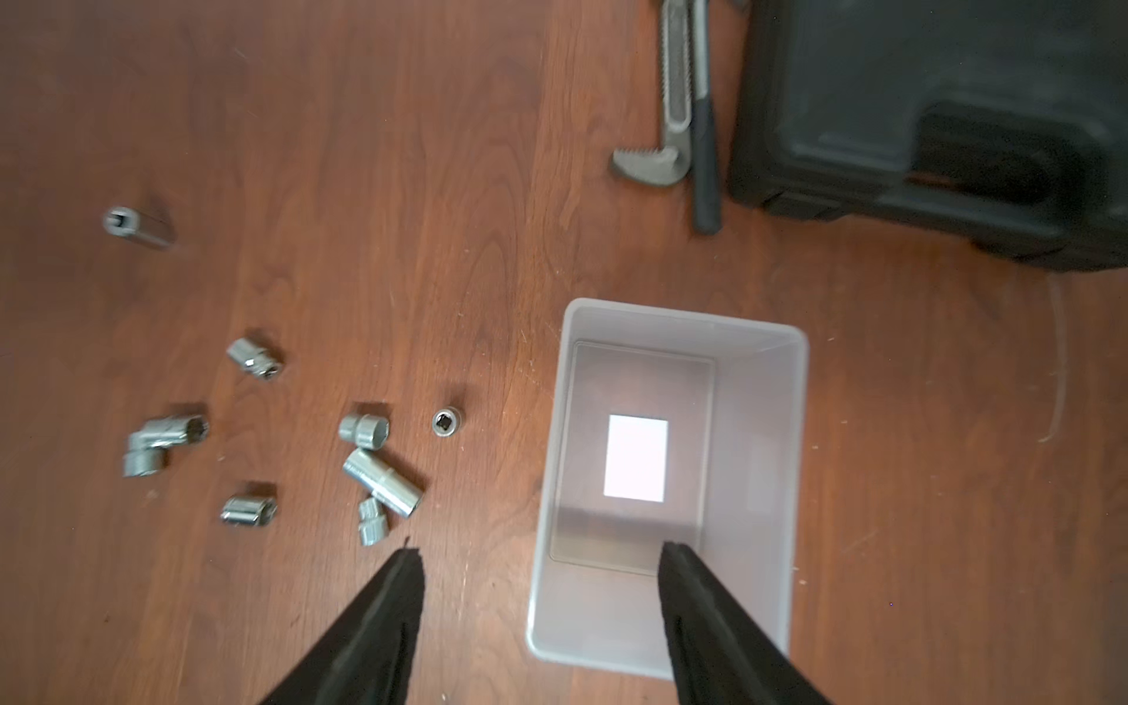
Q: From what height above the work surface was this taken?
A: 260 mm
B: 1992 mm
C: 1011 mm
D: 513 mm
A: A
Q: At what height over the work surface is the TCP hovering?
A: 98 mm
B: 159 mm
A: B
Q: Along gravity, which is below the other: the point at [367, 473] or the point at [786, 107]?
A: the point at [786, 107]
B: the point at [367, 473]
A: B
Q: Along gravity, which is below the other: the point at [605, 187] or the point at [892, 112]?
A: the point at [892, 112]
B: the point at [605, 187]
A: B
